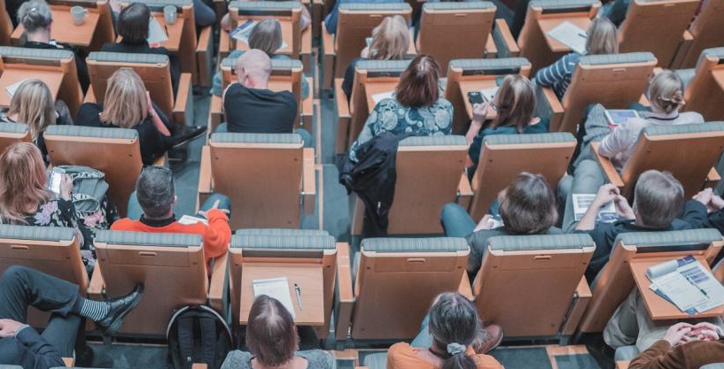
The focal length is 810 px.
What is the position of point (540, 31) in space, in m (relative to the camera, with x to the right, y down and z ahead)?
(1.22, -1.05, 5.51)

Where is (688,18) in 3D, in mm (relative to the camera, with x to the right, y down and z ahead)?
(2197, -1122, 5428)

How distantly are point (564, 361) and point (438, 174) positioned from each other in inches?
44.9

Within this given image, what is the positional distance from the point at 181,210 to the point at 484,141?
1.97 meters

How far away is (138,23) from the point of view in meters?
4.90

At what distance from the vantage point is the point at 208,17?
5731 millimetres

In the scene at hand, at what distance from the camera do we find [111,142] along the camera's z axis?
3954 millimetres

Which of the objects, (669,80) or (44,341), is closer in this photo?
(44,341)

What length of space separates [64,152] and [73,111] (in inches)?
37.6

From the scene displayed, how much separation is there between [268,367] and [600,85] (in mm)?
2742

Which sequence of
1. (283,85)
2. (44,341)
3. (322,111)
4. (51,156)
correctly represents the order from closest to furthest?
(44,341), (51,156), (283,85), (322,111)

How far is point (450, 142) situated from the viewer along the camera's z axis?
399cm

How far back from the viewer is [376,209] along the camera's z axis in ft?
14.5

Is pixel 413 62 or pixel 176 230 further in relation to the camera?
pixel 413 62

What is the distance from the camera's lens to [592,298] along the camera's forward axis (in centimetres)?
386

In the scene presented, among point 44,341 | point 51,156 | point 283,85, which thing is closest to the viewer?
point 44,341

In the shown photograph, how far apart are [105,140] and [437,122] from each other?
175cm

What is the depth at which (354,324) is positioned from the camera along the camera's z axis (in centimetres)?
386

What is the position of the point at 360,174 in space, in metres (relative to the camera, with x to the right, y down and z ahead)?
(-0.01, -0.05, 4.29)

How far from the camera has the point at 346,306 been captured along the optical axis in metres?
3.74

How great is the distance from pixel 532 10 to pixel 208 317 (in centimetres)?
314

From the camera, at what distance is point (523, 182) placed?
364 centimetres

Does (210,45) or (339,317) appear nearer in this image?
(339,317)
